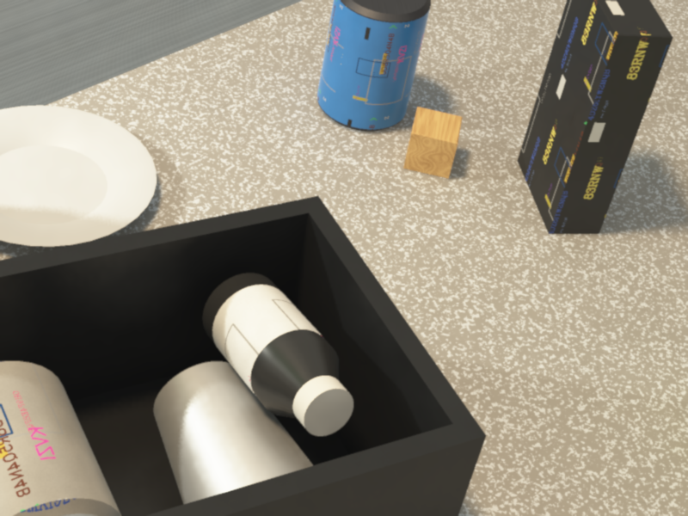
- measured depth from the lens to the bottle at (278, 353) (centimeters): 73.1
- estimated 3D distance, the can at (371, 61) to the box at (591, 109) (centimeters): 18.2
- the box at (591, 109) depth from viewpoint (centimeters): 94.4
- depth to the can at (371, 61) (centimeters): 103.3
